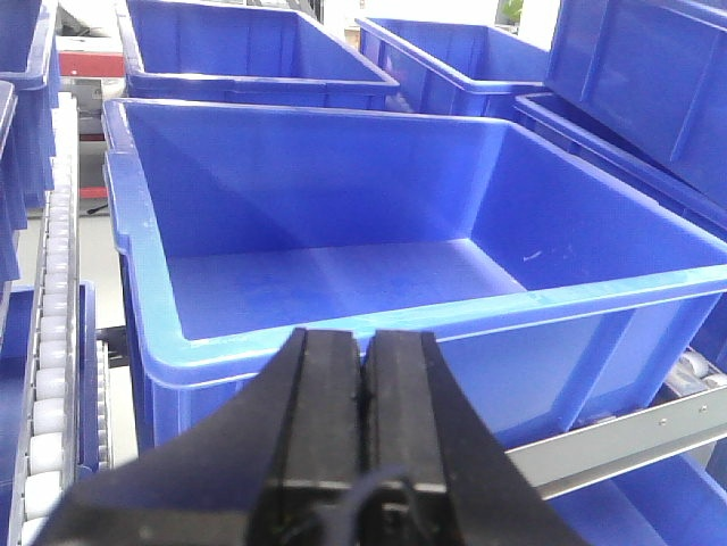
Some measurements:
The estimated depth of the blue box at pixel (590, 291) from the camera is thirty-eight centimetres.
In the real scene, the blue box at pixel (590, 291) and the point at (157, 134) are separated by thirty-nine centimetres, point to point.
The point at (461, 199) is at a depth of seventy-one centimetres.
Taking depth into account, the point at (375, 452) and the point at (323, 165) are fifty-four centimetres apart.
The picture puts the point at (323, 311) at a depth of fifty-six centimetres.
